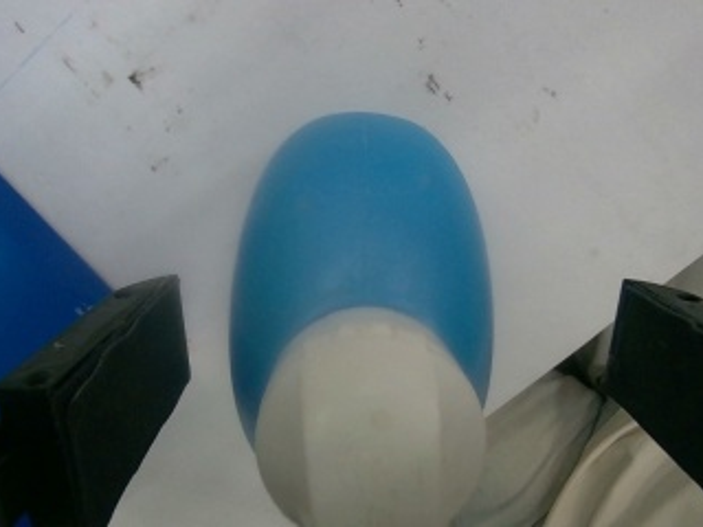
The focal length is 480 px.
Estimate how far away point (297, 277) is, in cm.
8.1
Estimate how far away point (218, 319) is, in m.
0.257
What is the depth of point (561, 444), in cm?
41.7
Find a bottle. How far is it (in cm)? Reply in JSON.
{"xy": [374, 240], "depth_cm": 8.0}
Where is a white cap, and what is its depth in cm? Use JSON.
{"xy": [372, 424], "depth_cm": 5.9}
